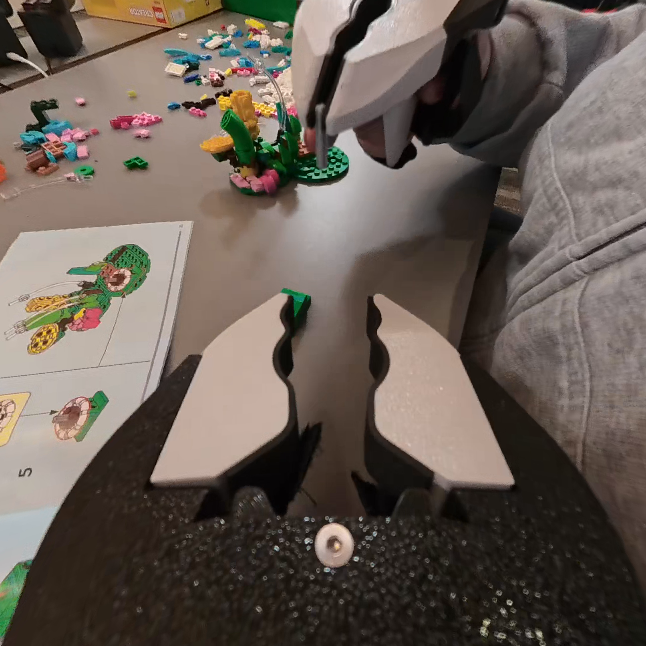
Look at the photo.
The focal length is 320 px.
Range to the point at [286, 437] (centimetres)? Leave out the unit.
7.1
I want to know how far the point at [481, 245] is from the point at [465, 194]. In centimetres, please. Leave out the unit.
6.7
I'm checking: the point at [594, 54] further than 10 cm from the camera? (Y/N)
Y
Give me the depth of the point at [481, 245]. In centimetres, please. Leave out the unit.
24.1
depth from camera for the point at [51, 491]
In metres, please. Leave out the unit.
0.145
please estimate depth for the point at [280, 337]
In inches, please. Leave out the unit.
3.9
